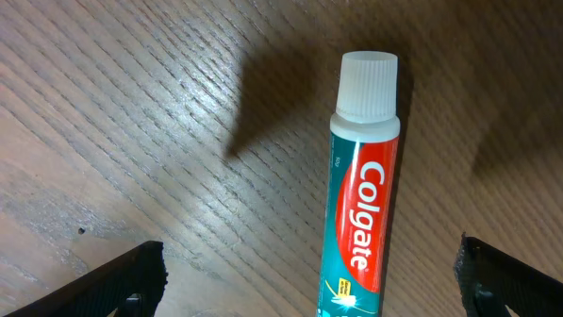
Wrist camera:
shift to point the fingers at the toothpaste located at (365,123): right by 1.9 centimetres, up by 3.9 centimetres
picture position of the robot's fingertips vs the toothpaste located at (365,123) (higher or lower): lower
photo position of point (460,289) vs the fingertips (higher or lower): lower
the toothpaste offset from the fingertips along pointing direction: 1.5 centimetres
